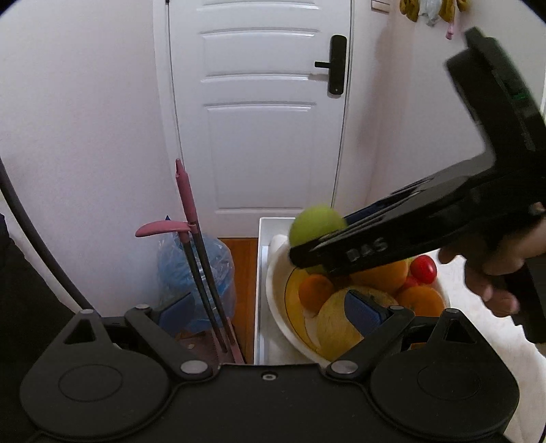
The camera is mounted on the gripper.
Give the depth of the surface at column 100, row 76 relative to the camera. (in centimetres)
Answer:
49.9 cm.
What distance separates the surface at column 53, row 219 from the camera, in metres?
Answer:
0.414 m.
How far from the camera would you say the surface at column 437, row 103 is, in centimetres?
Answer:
59.9 cm.
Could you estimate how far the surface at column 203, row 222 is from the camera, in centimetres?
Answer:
139.5 cm.
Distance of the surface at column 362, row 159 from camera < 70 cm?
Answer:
No.
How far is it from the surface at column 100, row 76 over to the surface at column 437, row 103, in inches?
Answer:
40.4 in.
